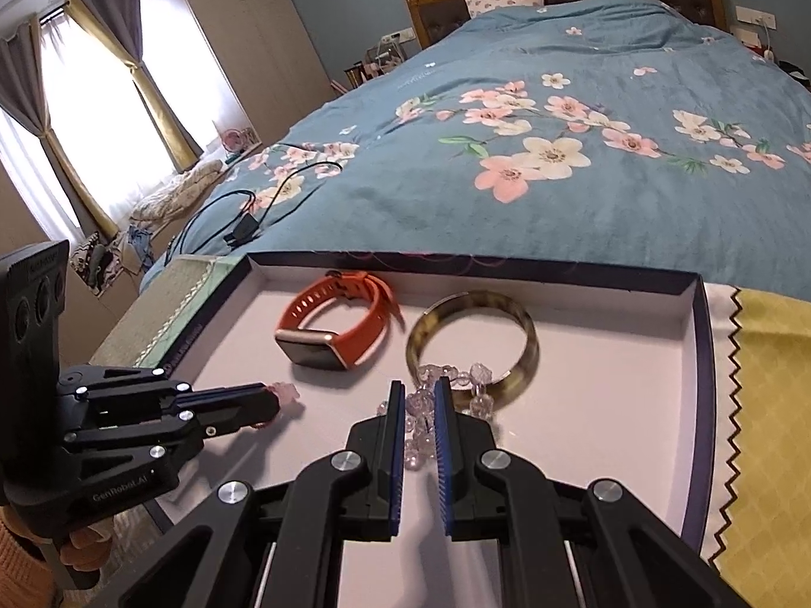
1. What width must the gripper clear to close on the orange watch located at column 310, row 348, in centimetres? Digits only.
6.9
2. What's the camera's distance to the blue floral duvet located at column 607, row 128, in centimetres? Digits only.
43.0
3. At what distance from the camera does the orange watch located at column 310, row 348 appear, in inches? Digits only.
7.2
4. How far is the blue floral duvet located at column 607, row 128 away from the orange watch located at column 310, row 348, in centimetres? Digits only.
49.5
